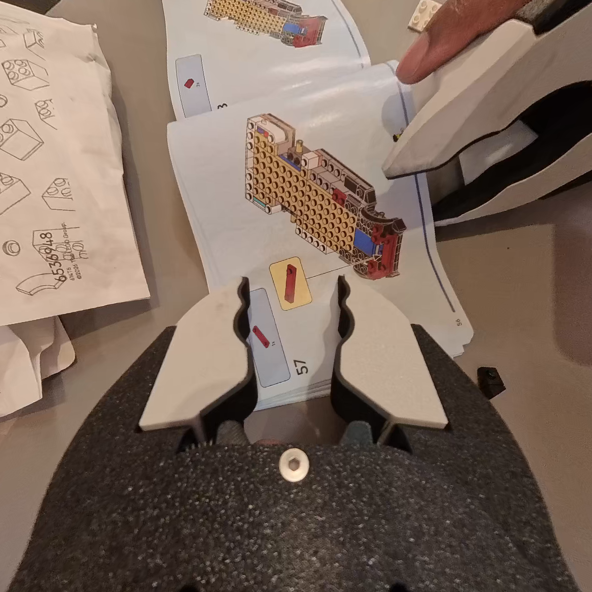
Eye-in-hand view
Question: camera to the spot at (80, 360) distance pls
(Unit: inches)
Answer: 5.6 inches

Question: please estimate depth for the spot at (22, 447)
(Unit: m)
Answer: 0.135 metres

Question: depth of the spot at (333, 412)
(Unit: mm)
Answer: 134 millimetres

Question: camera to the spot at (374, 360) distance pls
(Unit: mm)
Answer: 77 millimetres

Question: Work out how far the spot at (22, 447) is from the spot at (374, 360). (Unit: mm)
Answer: 193 millimetres

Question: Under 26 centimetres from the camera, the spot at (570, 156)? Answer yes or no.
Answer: yes

